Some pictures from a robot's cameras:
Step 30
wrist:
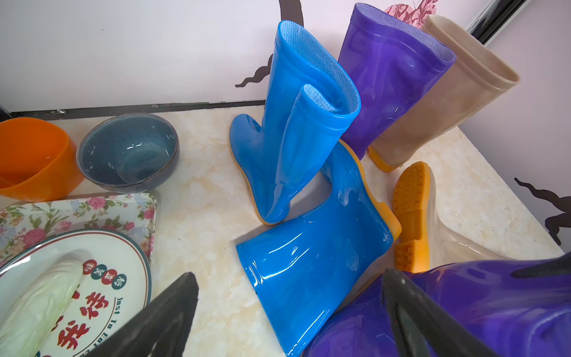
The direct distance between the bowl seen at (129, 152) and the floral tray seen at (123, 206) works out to 9.6 cm.
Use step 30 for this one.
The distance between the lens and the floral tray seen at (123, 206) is 33.7 cm.
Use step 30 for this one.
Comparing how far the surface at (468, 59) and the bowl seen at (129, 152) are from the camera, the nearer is the surface at (468, 59).
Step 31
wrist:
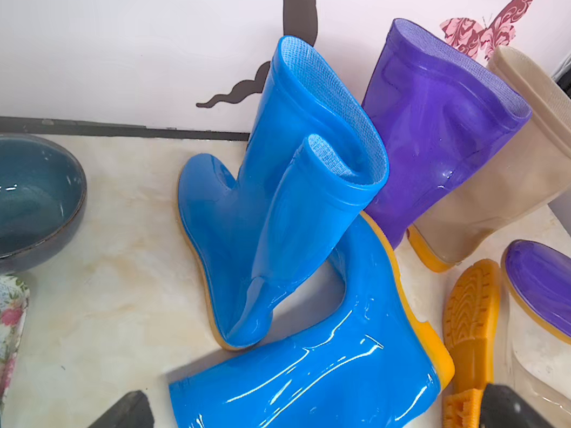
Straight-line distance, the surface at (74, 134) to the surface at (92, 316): 23.8 cm.
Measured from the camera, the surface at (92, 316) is 37.8 cm away.
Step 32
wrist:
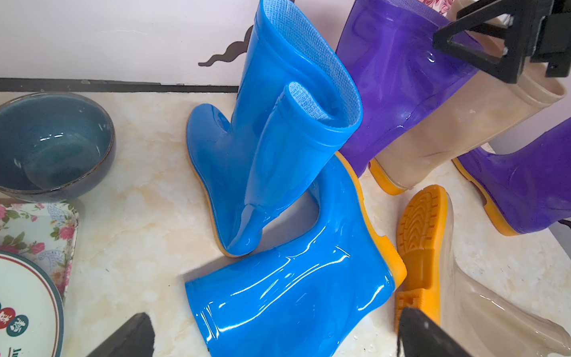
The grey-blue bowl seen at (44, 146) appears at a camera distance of 33.9 cm.
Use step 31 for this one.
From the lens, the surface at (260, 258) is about 28.2 cm away.
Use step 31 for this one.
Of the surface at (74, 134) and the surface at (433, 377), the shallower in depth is the surface at (433, 377).
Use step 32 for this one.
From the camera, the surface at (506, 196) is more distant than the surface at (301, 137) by 36.6 cm.
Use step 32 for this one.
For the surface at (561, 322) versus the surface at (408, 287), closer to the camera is the surface at (408, 287).
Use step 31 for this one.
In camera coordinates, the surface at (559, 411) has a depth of 42.0 cm.
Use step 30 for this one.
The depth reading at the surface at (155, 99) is 46.8 cm.
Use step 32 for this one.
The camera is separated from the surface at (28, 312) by 26.7 cm.
